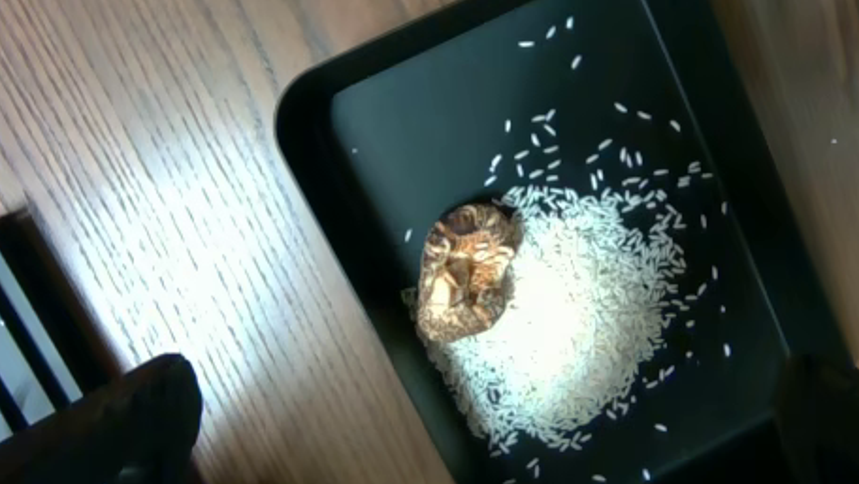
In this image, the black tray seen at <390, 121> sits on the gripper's left.
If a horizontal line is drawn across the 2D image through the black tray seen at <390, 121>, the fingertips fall below it.
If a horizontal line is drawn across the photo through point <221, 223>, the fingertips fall below it.
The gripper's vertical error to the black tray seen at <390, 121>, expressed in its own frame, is 34 millimeters down.
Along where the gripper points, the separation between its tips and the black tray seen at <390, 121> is 194 millimeters.
